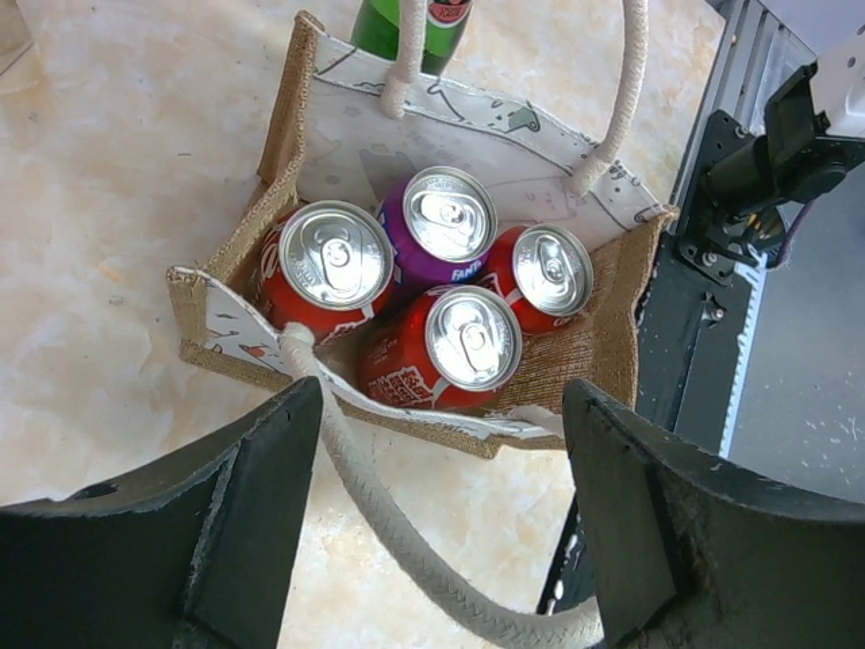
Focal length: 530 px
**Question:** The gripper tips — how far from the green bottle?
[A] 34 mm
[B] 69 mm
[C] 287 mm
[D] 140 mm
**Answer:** C

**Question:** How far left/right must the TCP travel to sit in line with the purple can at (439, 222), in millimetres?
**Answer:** left: 2 mm

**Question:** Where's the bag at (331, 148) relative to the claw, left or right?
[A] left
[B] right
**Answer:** A

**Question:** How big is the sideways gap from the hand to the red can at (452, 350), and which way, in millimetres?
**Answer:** right: 4 mm

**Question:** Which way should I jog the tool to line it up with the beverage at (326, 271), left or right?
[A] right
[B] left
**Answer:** B

